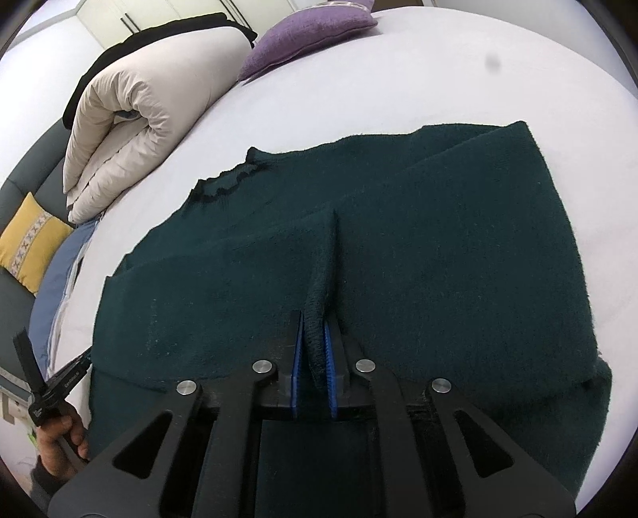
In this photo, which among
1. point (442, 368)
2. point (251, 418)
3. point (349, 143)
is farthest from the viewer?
point (349, 143)

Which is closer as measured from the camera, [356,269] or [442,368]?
[442,368]

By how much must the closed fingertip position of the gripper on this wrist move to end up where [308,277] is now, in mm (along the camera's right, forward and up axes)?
(-5, 6, 27)

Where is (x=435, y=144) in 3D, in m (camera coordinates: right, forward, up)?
(0.083, 0.144, 0.080)

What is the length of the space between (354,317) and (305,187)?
121mm

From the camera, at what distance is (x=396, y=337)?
103mm

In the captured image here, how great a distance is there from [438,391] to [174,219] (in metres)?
0.315

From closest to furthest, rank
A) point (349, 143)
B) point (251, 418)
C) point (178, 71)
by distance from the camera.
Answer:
1. point (251, 418)
2. point (349, 143)
3. point (178, 71)

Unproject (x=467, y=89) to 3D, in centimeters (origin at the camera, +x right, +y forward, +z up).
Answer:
(14.5, 16.1, 16.4)

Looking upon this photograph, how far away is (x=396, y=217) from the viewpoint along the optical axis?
0.441ft

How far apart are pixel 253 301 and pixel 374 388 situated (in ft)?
0.321

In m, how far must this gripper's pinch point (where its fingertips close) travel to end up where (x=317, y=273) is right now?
0.030

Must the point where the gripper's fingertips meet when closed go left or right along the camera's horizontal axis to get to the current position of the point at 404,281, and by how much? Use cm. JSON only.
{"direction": "right", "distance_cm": 4.1}

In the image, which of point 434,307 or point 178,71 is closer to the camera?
point 434,307

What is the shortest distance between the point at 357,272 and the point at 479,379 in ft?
0.265

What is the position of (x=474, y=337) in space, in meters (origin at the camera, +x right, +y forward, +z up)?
(0.068, 0.087, -0.033)

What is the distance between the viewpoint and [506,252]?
9.5cm

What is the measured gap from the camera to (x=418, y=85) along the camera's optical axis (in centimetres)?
19.3

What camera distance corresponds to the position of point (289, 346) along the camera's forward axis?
9.0cm

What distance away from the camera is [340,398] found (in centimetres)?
6.6

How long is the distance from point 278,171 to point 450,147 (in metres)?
0.153

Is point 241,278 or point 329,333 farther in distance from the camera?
point 241,278

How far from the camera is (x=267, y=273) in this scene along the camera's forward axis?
0.150 m

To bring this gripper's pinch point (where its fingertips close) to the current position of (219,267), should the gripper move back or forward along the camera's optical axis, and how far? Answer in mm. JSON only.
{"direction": "forward", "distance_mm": 46}

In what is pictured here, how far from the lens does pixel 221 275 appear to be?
170mm

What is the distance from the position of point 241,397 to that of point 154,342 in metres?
0.163

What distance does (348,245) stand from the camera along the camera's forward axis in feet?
0.456
